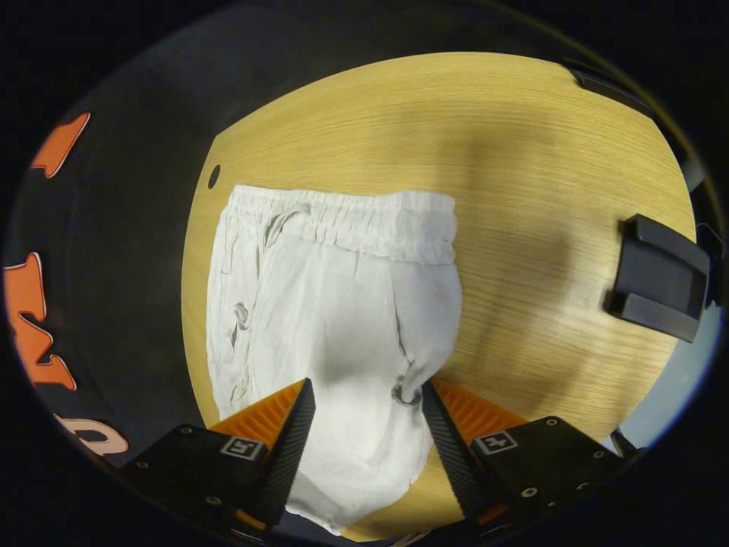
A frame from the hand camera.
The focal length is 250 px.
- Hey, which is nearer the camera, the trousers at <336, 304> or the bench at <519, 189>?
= bench
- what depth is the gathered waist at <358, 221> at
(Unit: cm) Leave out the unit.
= 16.6
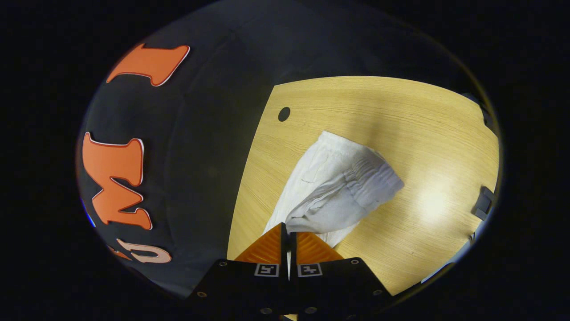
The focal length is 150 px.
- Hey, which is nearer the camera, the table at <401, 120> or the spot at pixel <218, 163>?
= table at <401, 120>
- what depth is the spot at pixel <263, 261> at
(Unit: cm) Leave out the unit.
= 7.3
